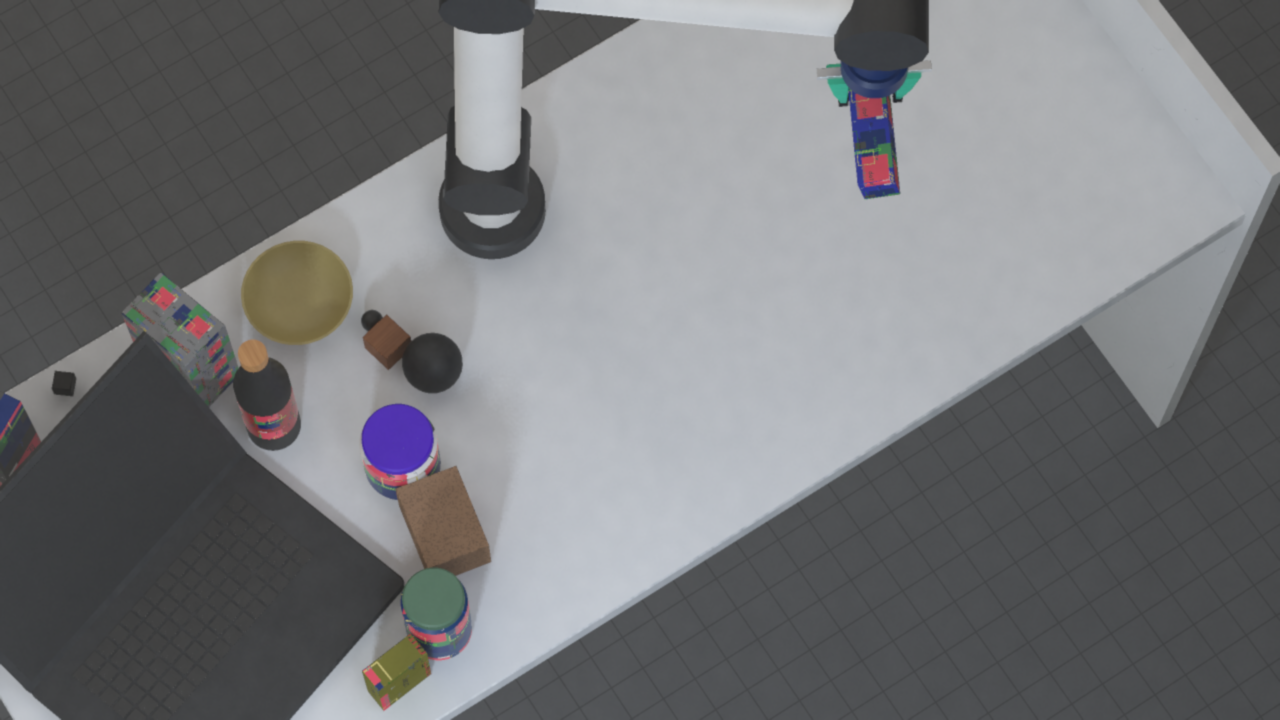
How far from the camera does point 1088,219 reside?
384.7cm

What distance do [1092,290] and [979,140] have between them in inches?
8.57

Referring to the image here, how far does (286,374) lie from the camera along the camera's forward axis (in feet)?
11.906

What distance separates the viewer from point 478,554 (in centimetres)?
366.3

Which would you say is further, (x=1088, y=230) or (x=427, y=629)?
(x=1088, y=230)

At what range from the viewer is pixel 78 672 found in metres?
3.652

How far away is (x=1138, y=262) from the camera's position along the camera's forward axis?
3.829m

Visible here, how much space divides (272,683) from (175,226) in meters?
1.127

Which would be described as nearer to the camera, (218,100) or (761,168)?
(761,168)

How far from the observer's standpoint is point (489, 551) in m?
3.669

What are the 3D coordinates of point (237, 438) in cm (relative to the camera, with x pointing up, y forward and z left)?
(-8.6, 375.5, 44.1)

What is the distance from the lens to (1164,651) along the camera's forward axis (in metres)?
4.423

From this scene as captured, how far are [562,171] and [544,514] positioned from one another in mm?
405

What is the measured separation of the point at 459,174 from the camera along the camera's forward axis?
144.02 inches

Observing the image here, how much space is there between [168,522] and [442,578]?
33.3 centimetres

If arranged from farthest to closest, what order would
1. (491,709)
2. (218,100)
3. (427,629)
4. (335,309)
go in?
1. (218,100)
2. (491,709)
3. (335,309)
4. (427,629)

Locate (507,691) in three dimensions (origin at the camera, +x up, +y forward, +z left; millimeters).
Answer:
(-426, 4402, 170)

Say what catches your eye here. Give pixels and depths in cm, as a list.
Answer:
- block (386, 342): 375.4 cm
